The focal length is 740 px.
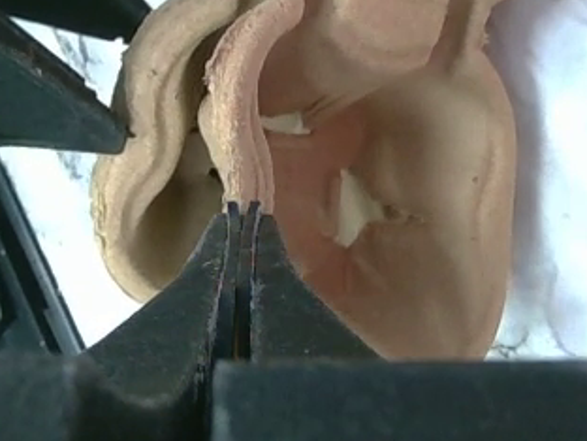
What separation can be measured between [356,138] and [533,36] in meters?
0.06

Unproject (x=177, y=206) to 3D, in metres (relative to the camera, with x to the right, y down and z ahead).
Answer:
(-0.032, -0.004, 0.207)

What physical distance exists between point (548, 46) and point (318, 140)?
2.97 inches

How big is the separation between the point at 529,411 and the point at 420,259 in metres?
0.18

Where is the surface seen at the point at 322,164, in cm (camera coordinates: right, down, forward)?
(0.8, -1.6, 20.8)

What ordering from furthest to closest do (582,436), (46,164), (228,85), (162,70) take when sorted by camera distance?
(46,164) → (162,70) → (228,85) → (582,436)

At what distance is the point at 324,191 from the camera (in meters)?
0.21

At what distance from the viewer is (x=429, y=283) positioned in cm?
21.1

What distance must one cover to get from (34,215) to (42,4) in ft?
0.73

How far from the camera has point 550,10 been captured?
8.40 inches

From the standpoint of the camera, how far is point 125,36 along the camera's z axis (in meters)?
0.21

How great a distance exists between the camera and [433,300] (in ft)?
0.69

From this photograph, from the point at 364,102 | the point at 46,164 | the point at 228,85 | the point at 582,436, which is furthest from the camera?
the point at 46,164

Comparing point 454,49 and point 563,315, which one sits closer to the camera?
point 454,49

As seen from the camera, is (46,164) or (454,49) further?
(46,164)

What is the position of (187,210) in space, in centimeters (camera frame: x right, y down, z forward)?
(-3.0, -0.3, 20.9)

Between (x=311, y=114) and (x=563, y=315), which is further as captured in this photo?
(x=563, y=315)

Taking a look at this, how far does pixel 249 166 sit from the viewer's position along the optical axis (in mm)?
153

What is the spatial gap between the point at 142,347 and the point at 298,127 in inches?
4.70

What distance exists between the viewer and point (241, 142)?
153 mm

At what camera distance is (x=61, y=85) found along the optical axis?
0.17 metres

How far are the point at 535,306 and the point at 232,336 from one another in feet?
0.54

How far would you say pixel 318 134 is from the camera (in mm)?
204
